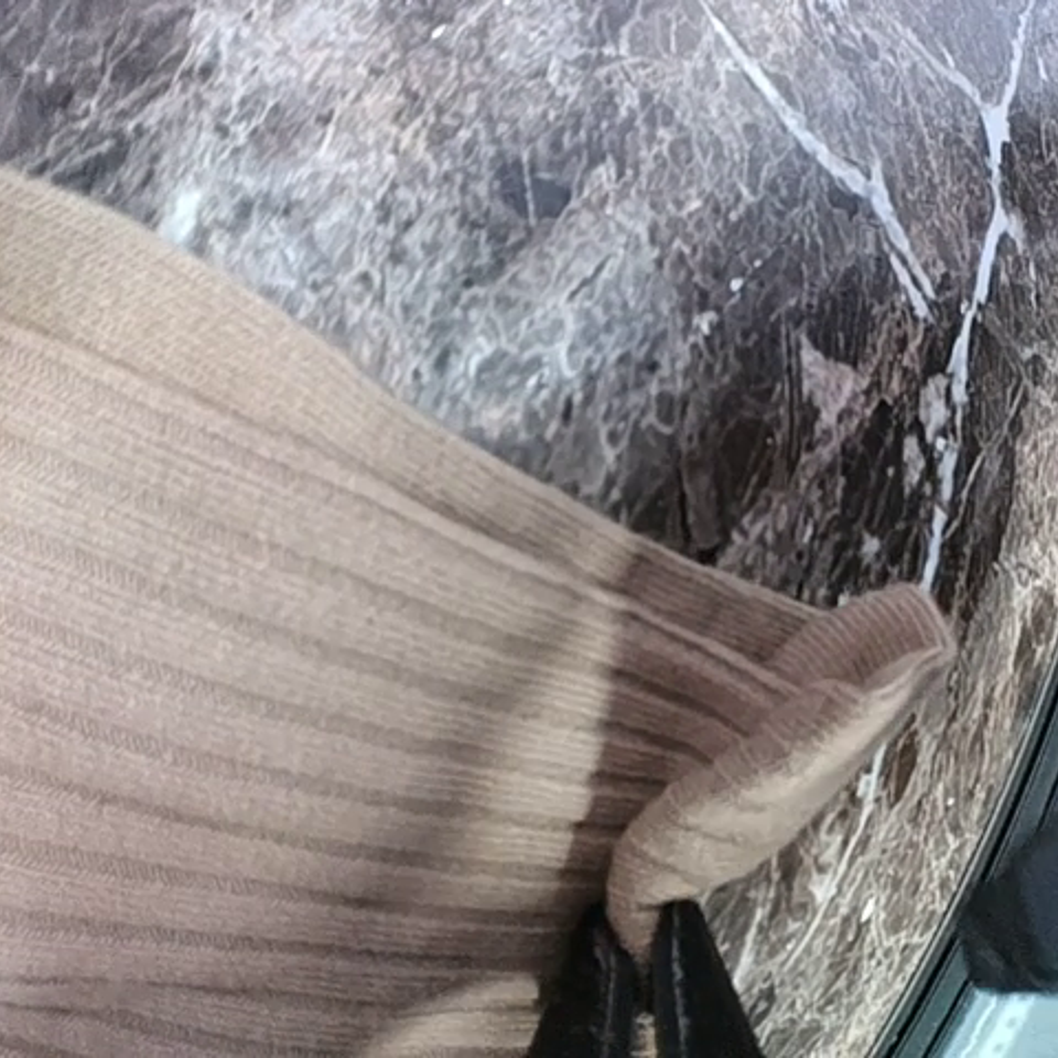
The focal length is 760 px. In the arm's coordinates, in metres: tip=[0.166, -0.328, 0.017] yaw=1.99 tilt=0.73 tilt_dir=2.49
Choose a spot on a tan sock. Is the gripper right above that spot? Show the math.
Tan sock: pixel (270, 728)
Going straight down, the gripper lands at: (611, 910)
Offset right in the image ≈ -0.044 m
Offset up in the image ≈ 0.039 m
Image right, in the arm's axes = (cos(yaw), sin(yaw)) = (cos(1.99), sin(1.99)) = (-0.407, 0.913)
Image up, in the arm's axes = (-sin(yaw), cos(yaw)) = (-0.913, -0.407)
Move = offset right * image right + offset up * image up = -0.044 * (-0.407, 0.913) + 0.039 * (-0.913, -0.407) = (-0.018, -0.056) m
Goal = tip + move = (0.166, -0.328) + (-0.018, -0.056) = (0.148, -0.384) m
Distance to move = sqrt((-0.018)^2 + (-0.056)^2) = 0.059 m
Lined up (within 0.02 m)? 0.059 >= 0.02, so no
